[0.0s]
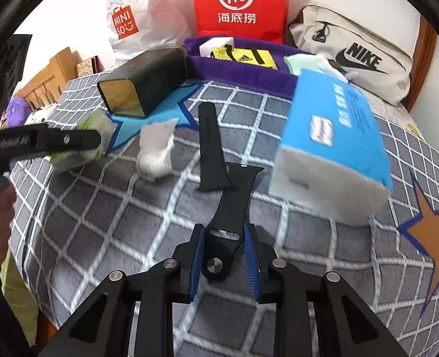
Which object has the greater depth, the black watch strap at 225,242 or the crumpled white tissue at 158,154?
The crumpled white tissue, by depth.
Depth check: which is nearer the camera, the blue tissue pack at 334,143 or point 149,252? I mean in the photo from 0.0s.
It's the blue tissue pack at 334,143.
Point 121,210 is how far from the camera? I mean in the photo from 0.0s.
Approximately 13.4 cm.
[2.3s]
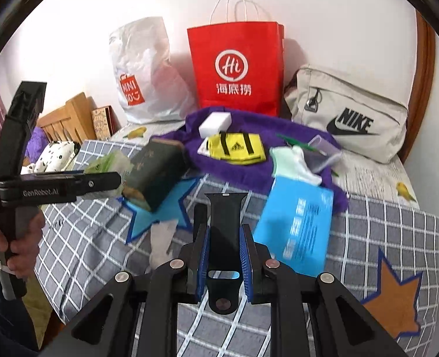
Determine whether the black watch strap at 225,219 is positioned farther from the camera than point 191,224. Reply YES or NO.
NO
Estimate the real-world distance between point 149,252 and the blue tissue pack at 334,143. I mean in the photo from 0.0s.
Just about 14.7 cm.
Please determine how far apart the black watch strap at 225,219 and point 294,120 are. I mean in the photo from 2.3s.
About 38.7 cm, straight-line.
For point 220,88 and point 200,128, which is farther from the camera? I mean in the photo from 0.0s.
Point 220,88 is the more distant one.
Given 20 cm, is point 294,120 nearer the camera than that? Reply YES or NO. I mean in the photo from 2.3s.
NO
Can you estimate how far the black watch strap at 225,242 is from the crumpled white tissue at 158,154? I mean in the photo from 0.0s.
~8.6 cm
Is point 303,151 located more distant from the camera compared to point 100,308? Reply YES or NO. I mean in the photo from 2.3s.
YES
